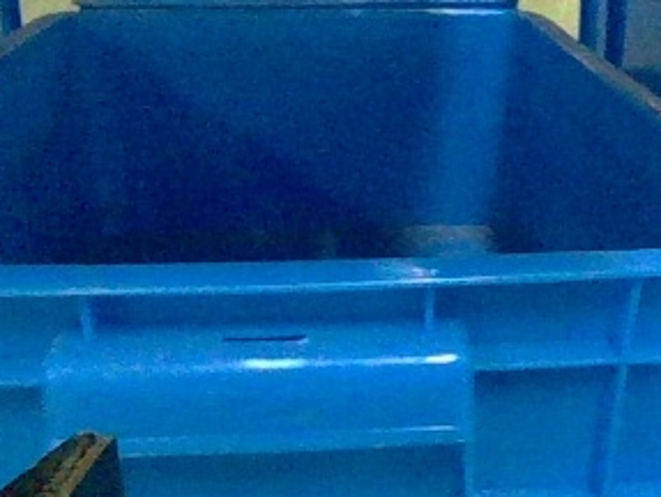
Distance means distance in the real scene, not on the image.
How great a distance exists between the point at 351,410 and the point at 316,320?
0.081ft

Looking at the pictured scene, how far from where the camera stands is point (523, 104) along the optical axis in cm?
59.7

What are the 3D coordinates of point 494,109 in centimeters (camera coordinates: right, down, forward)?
(11.5, -9.8, 64.5)

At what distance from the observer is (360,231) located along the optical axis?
0.68m

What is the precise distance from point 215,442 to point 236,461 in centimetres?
2.2

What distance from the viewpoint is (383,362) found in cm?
23.0

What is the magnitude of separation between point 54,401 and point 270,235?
45.1 cm

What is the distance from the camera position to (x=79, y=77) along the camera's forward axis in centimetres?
63.4

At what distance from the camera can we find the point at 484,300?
0.784 feet

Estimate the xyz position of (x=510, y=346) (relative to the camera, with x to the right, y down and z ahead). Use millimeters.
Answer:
(48, 26, 246)

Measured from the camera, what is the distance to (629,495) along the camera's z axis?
0.27 meters

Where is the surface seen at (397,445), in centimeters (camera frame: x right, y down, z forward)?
(1.7, 5.0, 23.6)

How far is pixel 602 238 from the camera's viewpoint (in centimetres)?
43.8

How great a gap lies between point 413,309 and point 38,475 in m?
0.15

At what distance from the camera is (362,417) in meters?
0.23

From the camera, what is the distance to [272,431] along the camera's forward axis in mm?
234

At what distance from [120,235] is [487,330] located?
482mm

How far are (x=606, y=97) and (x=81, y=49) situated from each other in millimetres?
363
